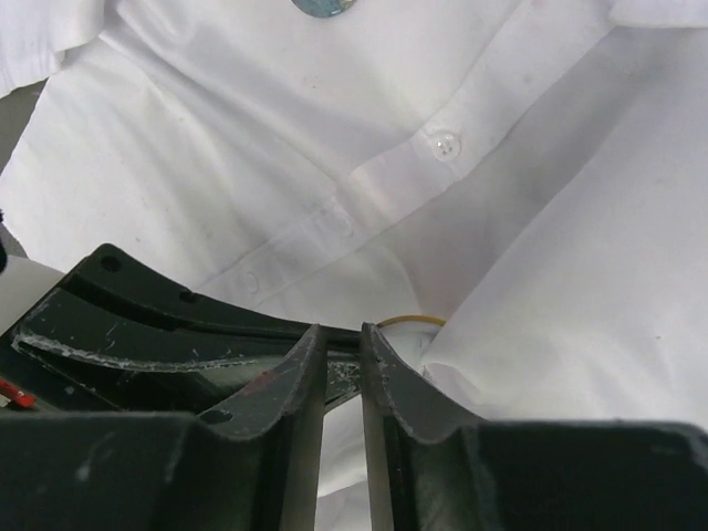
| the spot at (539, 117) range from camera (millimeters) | 154 |
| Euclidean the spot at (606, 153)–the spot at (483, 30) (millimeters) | 62 |
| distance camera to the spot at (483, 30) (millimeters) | 156 |
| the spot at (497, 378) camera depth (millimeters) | 159 |
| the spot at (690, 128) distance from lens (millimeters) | 129 |
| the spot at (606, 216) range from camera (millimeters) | 139 |
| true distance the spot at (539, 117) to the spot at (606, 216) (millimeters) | 43 |
